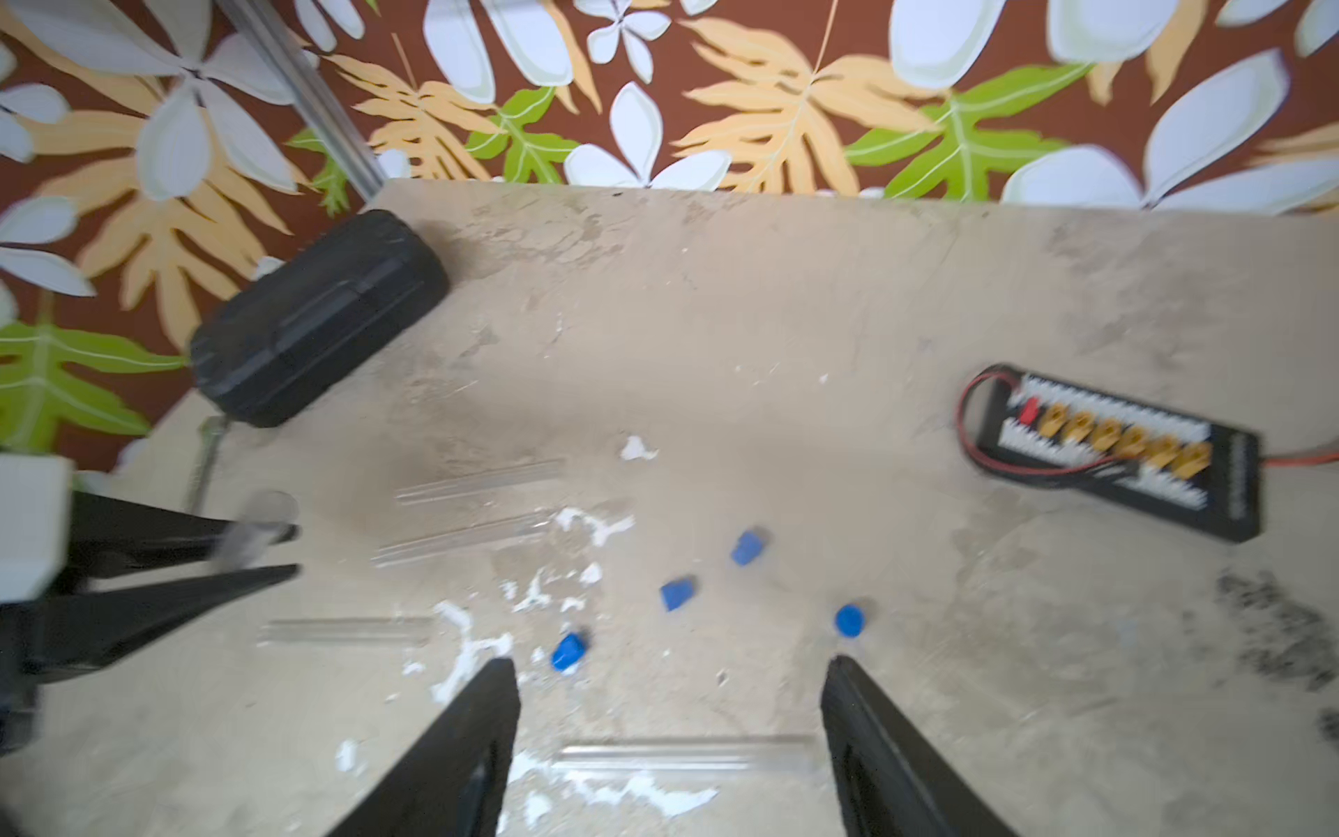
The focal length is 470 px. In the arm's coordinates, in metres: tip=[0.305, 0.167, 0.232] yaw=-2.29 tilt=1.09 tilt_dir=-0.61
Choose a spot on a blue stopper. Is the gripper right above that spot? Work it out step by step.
Blue stopper: at (848, 617)
Where the gripper would land: (746, 744)
Offset right in the picture: about 0.066 m
Offset up in the picture: about 0.059 m
Picture right, in the arm's axes = (cos(yaw), sin(yaw)) = (cos(-2.29), sin(-2.29)) = (-0.659, -0.752)
Picture up, in the arm's axes = (-sin(yaw), cos(yaw)) = (0.752, -0.659)
Move = offset right * picture right + offset up * picture up = 0.066 * (-0.659, -0.752) + 0.059 * (0.752, -0.659) = (0.001, -0.089) m
New position = tip + move = (0.305, 0.167) + (0.001, -0.089) = (0.306, 0.078) m
Length of the move = sqrt(0.001^2 + (-0.089)^2) = 0.089 m
Lined up (within 0.02 m)? 0.089 >= 0.02, so no
